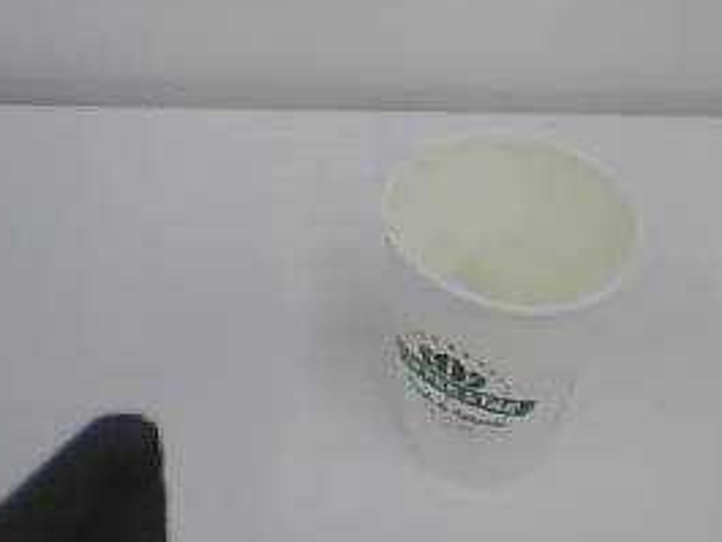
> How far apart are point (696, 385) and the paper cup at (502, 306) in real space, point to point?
approx 168 mm
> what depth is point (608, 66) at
The camera is 673 mm from point (608, 66).
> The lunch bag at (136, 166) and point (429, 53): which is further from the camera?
I can't find the lunch bag in this picture.
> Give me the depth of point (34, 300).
It's about 568 mm away.
